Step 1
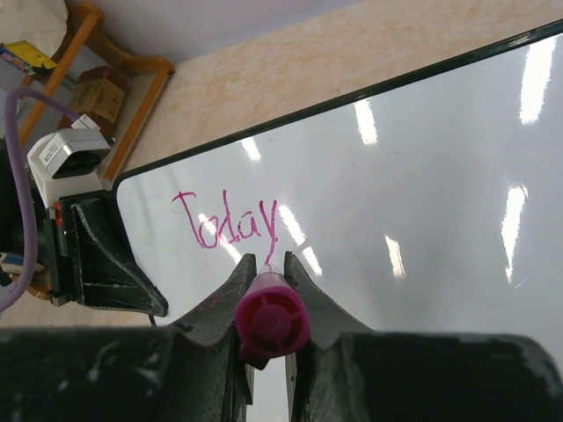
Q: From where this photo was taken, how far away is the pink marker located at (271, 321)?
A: 68mm or so.
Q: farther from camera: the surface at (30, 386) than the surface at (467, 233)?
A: no
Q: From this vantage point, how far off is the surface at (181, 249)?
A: The surface at (181, 249) sits about 281mm away.
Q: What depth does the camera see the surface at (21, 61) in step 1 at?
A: It's about 560mm away.
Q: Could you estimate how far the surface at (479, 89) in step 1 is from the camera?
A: The surface at (479, 89) in step 1 sits about 161mm away.
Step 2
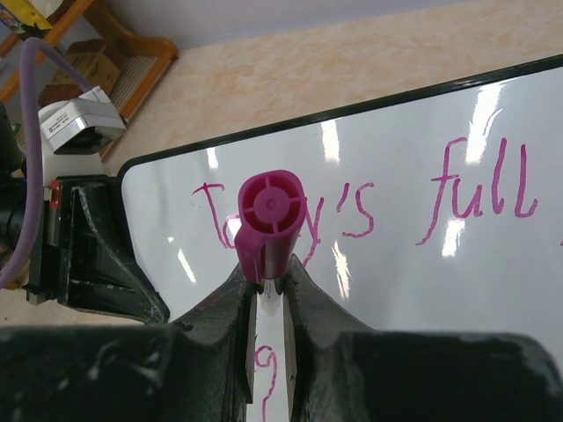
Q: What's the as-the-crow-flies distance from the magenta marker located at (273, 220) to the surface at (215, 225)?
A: The distance is about 168mm.
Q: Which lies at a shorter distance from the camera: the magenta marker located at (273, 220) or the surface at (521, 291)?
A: The magenta marker located at (273, 220).
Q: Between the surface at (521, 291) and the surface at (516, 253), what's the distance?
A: About 21mm, straight-line.
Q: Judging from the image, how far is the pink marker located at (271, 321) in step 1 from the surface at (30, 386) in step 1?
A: Roughly 42mm.
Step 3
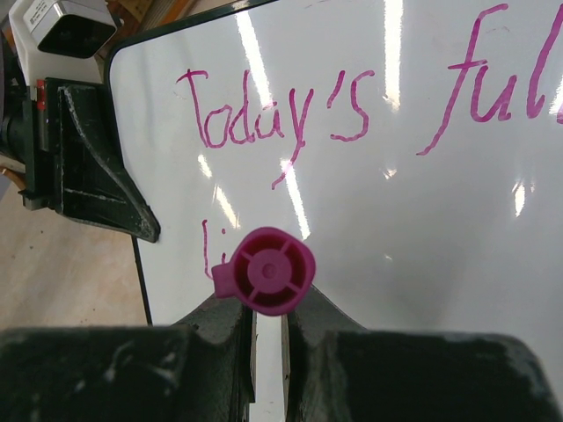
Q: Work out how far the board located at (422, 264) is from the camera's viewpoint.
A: About 168mm.
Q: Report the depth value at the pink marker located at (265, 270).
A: Roughly 78mm.
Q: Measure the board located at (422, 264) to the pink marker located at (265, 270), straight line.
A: Best guess: 116mm.
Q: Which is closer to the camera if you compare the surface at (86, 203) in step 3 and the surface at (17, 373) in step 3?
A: the surface at (17, 373) in step 3
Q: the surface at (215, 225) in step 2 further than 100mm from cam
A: yes
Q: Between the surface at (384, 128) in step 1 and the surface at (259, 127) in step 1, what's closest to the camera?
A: That would be the surface at (384, 128) in step 1.
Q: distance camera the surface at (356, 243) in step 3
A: Looks like 182mm.
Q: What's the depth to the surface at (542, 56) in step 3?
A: 124mm, roughly.
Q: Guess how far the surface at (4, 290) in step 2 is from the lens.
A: 531mm.
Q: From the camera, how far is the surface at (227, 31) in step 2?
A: Roughly 615mm.
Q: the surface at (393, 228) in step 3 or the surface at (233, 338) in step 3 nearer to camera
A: The surface at (233, 338) in step 3 is closer to the camera.
